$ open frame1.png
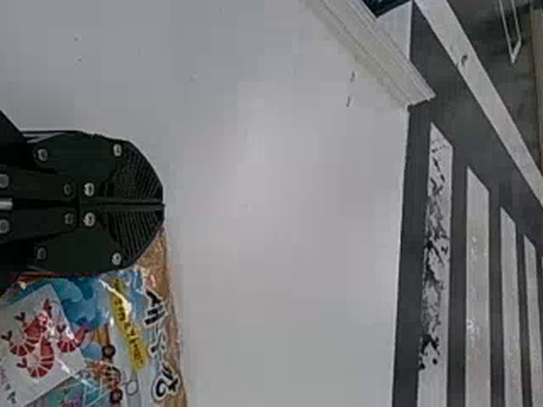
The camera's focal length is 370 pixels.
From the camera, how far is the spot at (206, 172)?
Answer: The spot at (206, 172) has a depth from the camera of 0.28m.
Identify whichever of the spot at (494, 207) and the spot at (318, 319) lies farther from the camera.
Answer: Checking the spot at (494, 207) against the spot at (318, 319), the farther from the camera turns out to be the spot at (494, 207).
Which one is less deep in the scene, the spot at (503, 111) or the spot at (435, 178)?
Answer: The nearer to the camera, of the spot at (503, 111) and the spot at (435, 178), is the spot at (435, 178).
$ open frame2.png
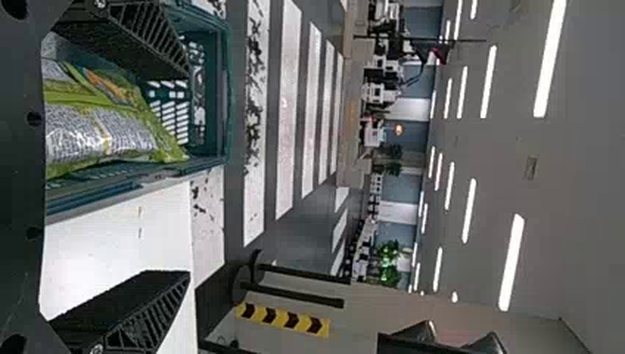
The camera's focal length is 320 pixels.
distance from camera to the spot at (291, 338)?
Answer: Measured from the camera, the spot at (291, 338) is 2.56m away.
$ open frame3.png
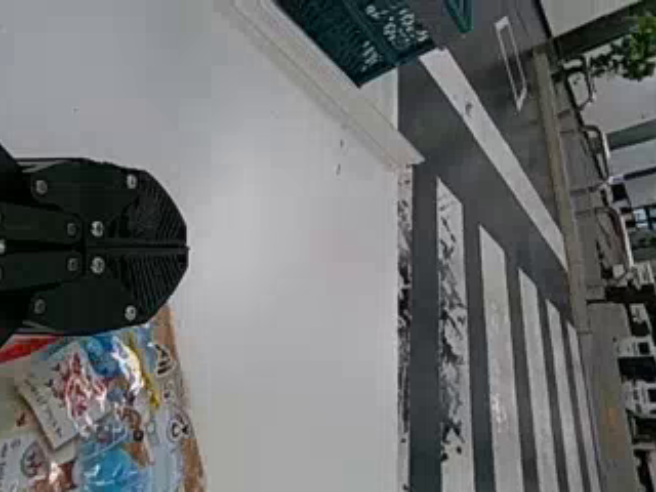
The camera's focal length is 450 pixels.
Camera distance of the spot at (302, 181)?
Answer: The distance from the camera to the spot at (302, 181) is 0.46m.
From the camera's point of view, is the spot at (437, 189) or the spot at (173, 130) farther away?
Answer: From the camera's viewpoint, the farther of the spot at (173, 130) and the spot at (437, 189) is the spot at (437, 189).
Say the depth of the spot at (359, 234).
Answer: The spot at (359, 234) lies at roughly 0.53m from the camera.
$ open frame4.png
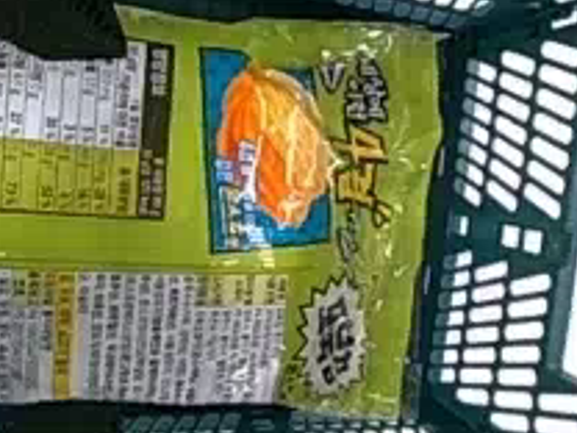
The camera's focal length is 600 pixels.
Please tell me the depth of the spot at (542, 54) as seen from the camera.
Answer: The photo places the spot at (542, 54) at a depth of 0.22m.
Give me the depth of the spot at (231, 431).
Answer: Along the camera's viewing axis, the spot at (231, 431) is 0.25m out.
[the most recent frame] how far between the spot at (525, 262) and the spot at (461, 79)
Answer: The 3D distance between the spot at (525, 262) and the spot at (461, 79) comes to 0.09m.
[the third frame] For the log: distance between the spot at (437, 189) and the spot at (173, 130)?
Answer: Measured point to point, the spot at (437, 189) and the spot at (173, 130) are 2.60m apart.
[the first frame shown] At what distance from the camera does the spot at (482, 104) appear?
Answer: From the lens, the spot at (482, 104) is about 3.58m away.
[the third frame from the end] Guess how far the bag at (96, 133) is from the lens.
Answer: The camera is separated from the bag at (96, 133) by 0.31m.
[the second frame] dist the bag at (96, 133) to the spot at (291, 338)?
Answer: The bag at (96, 133) and the spot at (291, 338) are 2.62m apart.
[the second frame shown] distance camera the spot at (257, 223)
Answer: The depth of the spot at (257, 223) is 2.92m.
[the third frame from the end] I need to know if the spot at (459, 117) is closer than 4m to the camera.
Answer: no
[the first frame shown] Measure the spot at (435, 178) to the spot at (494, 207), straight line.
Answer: The distance of the spot at (435, 178) from the spot at (494, 207) is about 1.39m.
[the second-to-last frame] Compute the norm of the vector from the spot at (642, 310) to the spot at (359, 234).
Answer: A string stretched from the spot at (642, 310) to the spot at (359, 234) would measure 8.84m.
